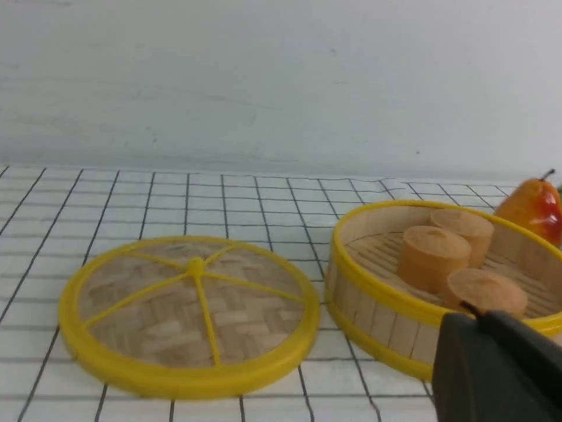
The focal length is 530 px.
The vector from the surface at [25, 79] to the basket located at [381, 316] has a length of 58.6 centimetres.
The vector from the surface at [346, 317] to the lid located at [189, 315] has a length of 13.8 centimetres.
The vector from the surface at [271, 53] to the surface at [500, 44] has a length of 33.7 centimetres.
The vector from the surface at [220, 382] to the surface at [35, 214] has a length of 35.2 centimetres.
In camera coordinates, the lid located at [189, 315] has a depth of 41.6 centimetres.
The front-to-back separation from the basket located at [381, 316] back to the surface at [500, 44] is 36.0 centimetres.
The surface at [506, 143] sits 85.7 centimetres from the camera.
